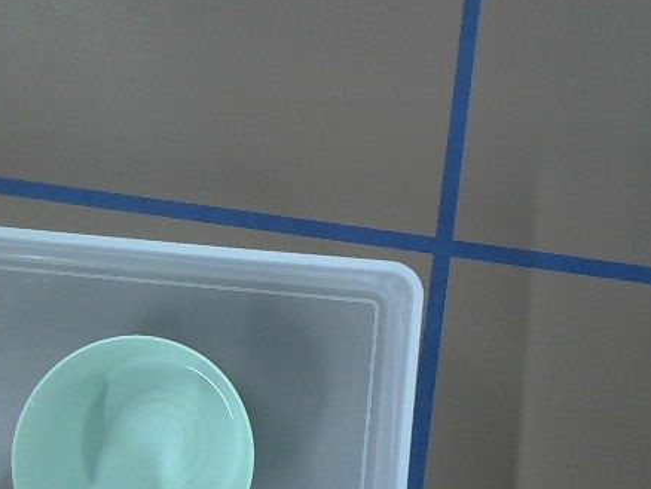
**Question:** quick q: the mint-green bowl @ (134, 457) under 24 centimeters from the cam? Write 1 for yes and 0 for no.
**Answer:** 0

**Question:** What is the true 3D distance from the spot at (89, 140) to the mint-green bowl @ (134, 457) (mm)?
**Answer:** roughly 182 millimeters

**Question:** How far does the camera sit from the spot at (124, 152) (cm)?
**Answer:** Its depth is about 40.9 centimeters.

